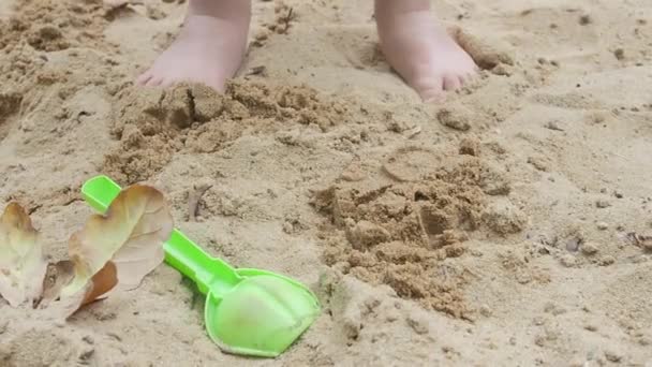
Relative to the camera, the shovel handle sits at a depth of 90.5 centimetres.
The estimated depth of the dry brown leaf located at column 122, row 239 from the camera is 85.8 centimetres.
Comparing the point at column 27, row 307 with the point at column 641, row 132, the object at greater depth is the point at column 641, row 132.
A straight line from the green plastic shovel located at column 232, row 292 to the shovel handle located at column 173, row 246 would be 6.2 centimetres long.
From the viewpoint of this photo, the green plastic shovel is 87.4 centimetres away.
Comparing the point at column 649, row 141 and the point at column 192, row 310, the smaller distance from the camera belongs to the point at column 192, row 310.
